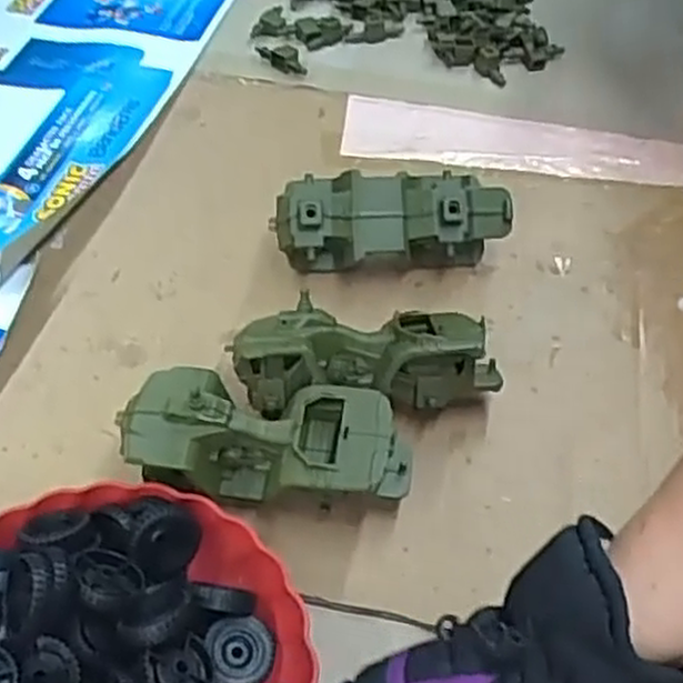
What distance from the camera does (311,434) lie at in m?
0.588

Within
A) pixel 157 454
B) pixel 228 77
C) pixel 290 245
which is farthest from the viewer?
pixel 228 77

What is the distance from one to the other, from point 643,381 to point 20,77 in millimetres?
739

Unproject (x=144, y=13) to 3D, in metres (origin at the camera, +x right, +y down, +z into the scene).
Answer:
(-0.235, -0.392, 1.026)

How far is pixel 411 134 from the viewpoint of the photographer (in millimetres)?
876

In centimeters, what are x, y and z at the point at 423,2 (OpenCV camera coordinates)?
(9.7, -40.1, 102.5)

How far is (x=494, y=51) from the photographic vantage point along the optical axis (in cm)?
95.3

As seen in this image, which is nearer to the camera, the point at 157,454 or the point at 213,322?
the point at 157,454

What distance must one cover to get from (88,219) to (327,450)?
13.15 inches

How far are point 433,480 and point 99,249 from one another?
1.184ft

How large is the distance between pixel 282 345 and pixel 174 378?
0.076 m

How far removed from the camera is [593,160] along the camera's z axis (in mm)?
860

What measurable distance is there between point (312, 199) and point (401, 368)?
17.0 cm

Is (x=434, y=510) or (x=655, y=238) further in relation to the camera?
(x=655, y=238)

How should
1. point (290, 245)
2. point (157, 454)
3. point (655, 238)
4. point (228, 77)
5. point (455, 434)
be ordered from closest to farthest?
point (157, 454) < point (455, 434) < point (290, 245) < point (655, 238) < point (228, 77)

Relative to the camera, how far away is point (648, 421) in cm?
65.3

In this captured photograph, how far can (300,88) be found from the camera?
3.054 feet

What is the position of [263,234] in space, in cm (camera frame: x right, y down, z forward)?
(-6.9, -9.4, 76.0)

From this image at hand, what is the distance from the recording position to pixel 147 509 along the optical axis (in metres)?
0.543

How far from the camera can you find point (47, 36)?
3.325 feet

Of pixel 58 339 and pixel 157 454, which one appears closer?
pixel 157 454

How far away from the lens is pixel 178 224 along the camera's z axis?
2.502 feet

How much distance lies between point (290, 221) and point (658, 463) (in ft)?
1.088
